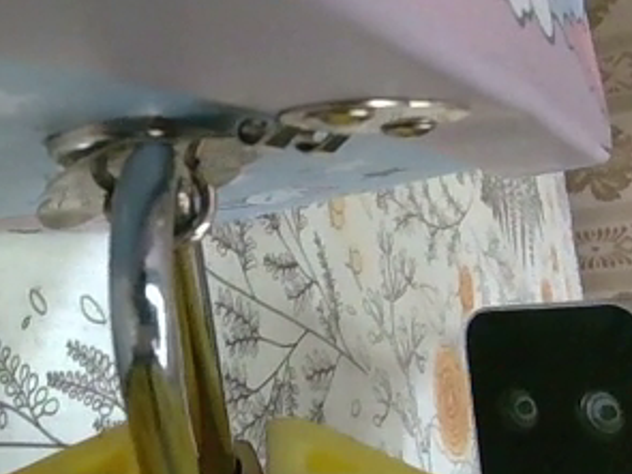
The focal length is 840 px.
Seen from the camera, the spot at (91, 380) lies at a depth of 13.5 centimeters.
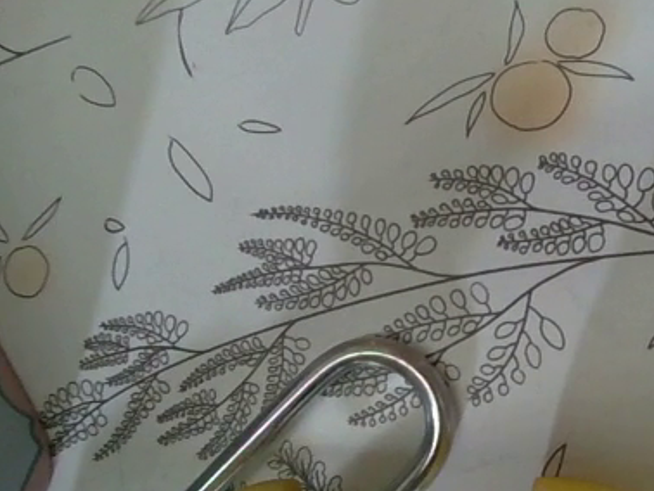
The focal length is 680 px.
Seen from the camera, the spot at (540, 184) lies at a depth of 9.5 centimeters.
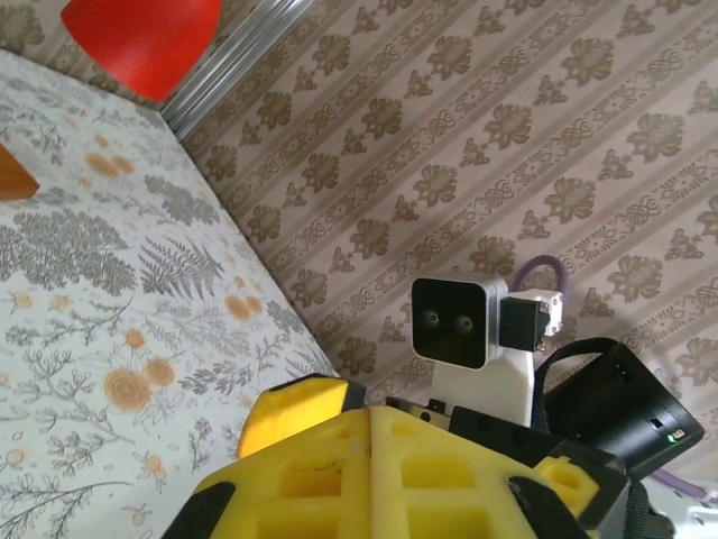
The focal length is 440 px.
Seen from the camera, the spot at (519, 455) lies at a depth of 17.9 centimeters.
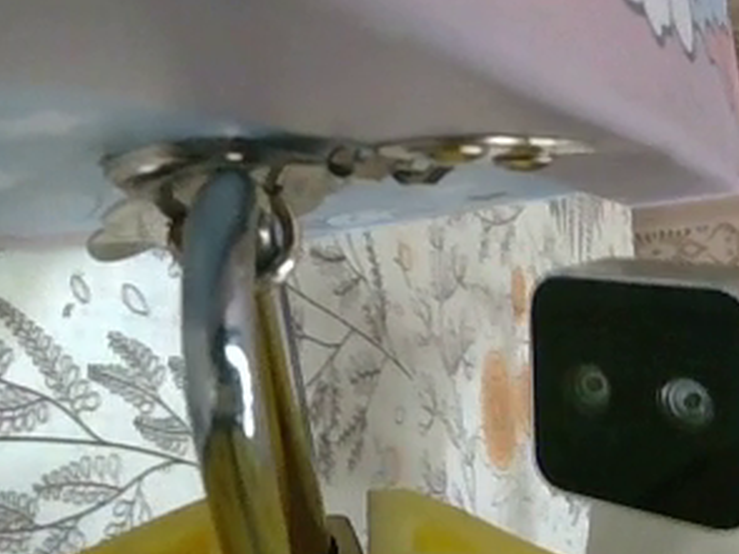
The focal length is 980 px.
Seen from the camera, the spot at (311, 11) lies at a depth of 4.6 centimeters.
